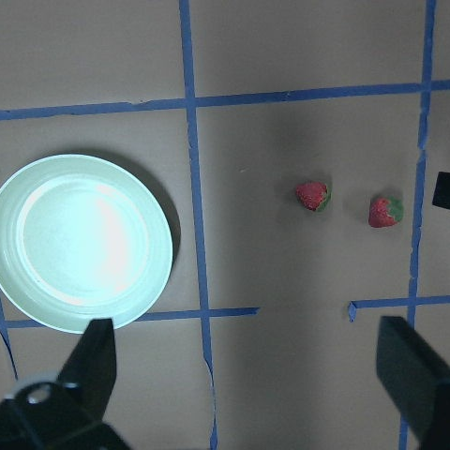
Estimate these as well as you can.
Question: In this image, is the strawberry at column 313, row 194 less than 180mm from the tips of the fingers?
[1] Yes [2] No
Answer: 2

